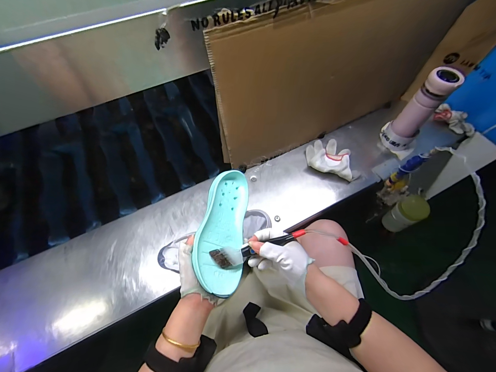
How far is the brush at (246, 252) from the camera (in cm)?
37.4
